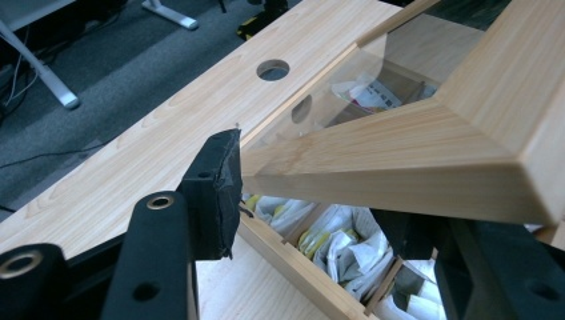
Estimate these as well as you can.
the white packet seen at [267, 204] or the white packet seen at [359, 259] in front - The white packet seen at [359, 259].
